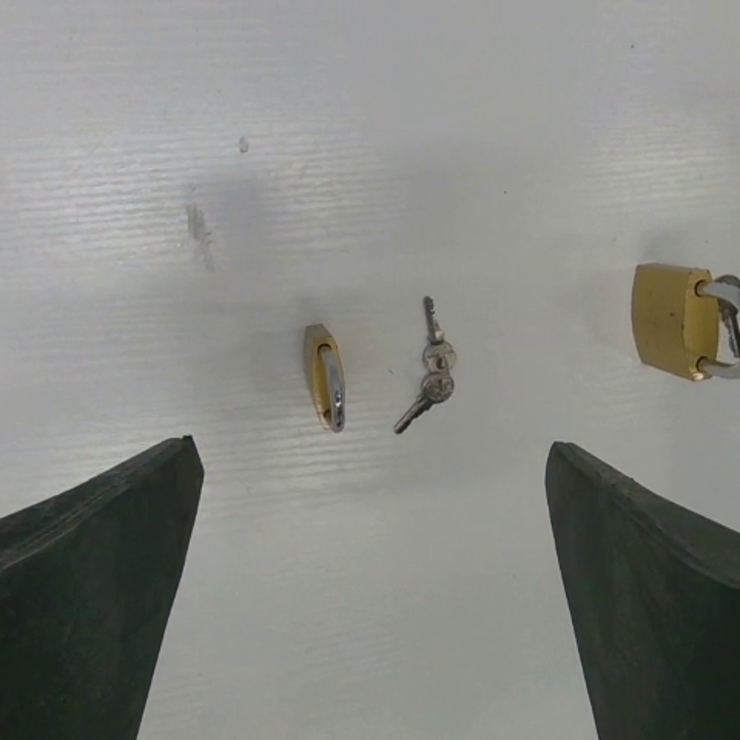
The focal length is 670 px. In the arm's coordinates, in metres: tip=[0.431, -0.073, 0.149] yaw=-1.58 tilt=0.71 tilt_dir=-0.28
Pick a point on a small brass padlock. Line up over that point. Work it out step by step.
Small brass padlock: pixel (326, 378)
Spot straight below the gripper: (323, 361)
Error right in the image ≈ 0.001 m
Error up in the image ≈ -0.007 m
Image right, in the arm's axes = (cos(yaw), sin(yaw)) = (cos(-1.58), sin(-1.58)) = (-0.009, -1.000)
Image up, in the arm's axes = (-sin(yaw), cos(yaw)) = (1.000, -0.009)
Move = error right * image right + error up * image up = 0.001 * (-0.009, -1.000) + (-0.007) * (1.000, -0.009) = (-0.007, -0.001) m
Target = tip + move = (0.431, -0.073) + (-0.007, -0.001) = (0.424, -0.074) m
Distance to move = sqrt((-0.007)^2 + (-0.001)^2) = 0.007 m
Lined up to begin with (within 0.02 m)? 0.007 < 0.02, so yes
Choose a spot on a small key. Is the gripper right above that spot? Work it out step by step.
Small key: pixel (438, 384)
Spot straight below the gripper: (323, 361)
Error right in the image ≈ 0.054 m
Error up in the image ≈ -0.020 m
Image right, in the arm's axes = (cos(yaw), sin(yaw)) = (cos(-1.58), sin(-1.58)) = (-0.009, -1.000)
Image up, in the arm's axes = (-sin(yaw), cos(yaw)) = (1.000, -0.009)
Move = error right * image right + error up * image up = 0.054 * (-0.009, -1.000) + (-0.020) * (1.000, -0.009) = (-0.020, -0.054) m
Target = tip + move = (0.431, -0.073) + (-0.020, -0.054) = (0.411, -0.127) m
Distance to move = sqrt((-0.020)^2 + (-0.054)^2) = 0.058 m
Lined up (within 0.02 m)? 0.058 >= 0.02, so no
